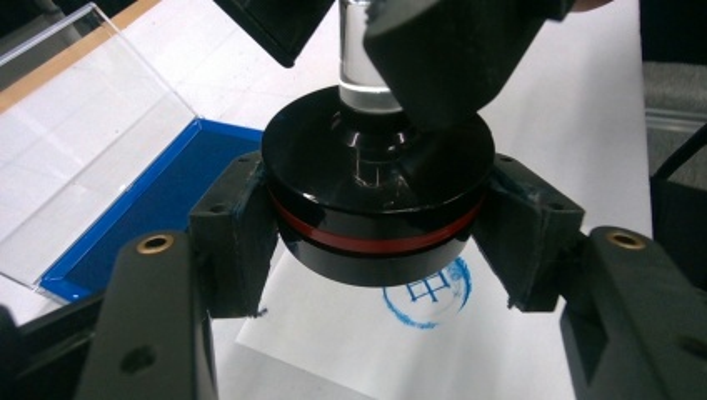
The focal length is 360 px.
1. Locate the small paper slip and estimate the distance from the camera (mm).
x=334, y=332, 162 millimetres
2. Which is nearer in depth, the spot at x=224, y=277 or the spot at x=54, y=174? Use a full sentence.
Out of the spot at x=224, y=277 and the spot at x=54, y=174, closest to the camera is the spot at x=224, y=277.
